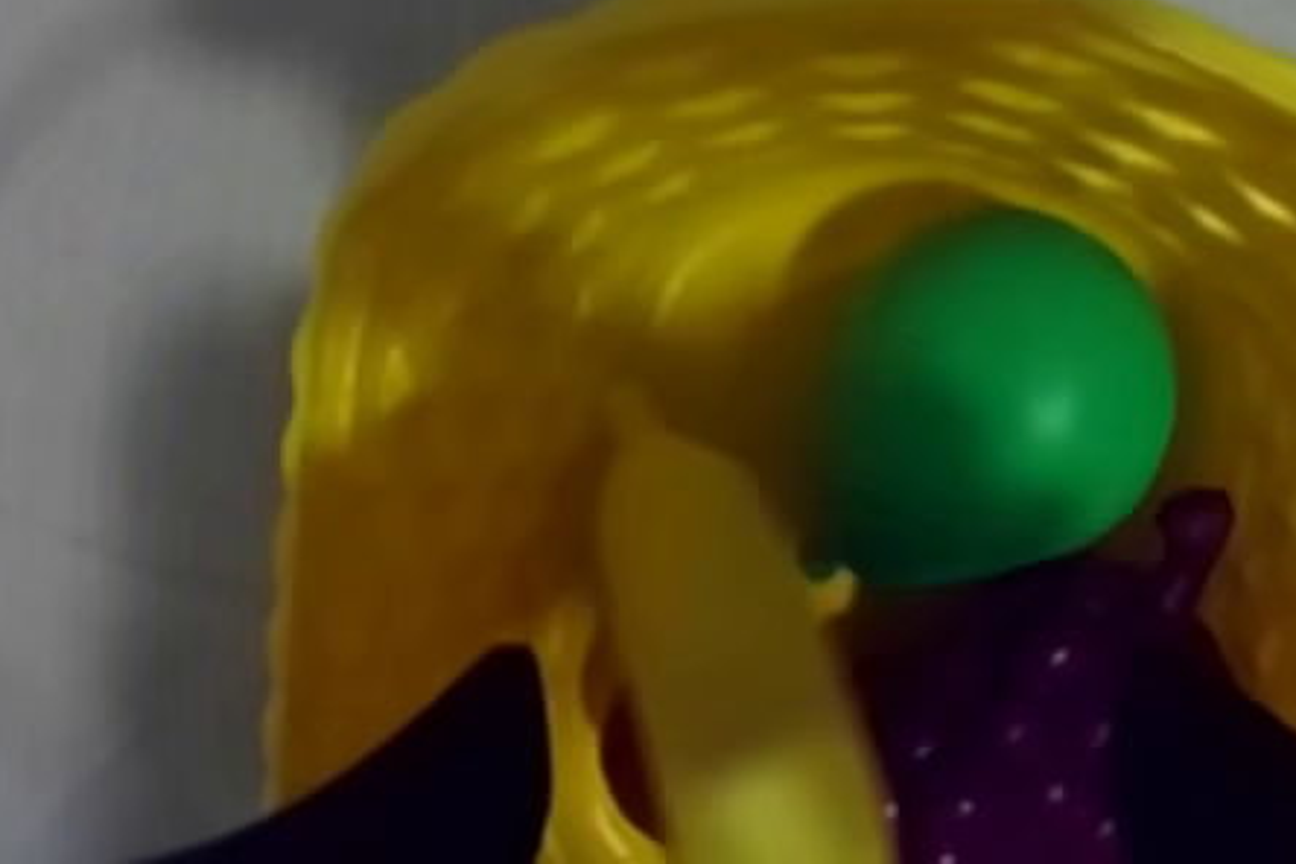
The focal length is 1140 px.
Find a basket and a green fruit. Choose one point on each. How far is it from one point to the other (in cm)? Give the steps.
Basket: pixel (626, 202), depth: about 20.7 cm
Green fruit: pixel (999, 389), depth: about 20.4 cm
Offset across the image: about 7.7 cm
Depth offset = 20.7 - 20.4 = 0.3 cm
Straight-line distance = sqrt(offset across the image^2 + depth offset^2) = sqrt(7.7^2 + 0.3^2) = 7.7 cm
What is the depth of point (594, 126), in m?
0.180
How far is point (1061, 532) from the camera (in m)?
0.211
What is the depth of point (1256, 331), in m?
0.205
